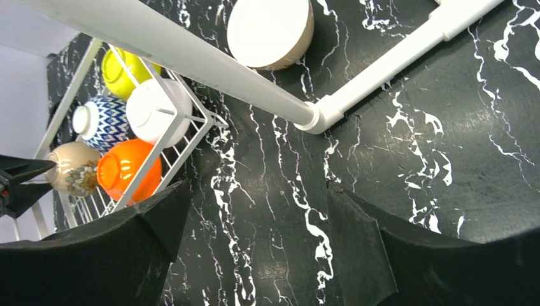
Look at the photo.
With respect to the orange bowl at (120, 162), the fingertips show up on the right side of the frame.
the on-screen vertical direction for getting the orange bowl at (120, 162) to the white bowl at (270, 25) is up
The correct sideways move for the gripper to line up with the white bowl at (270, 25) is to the right.
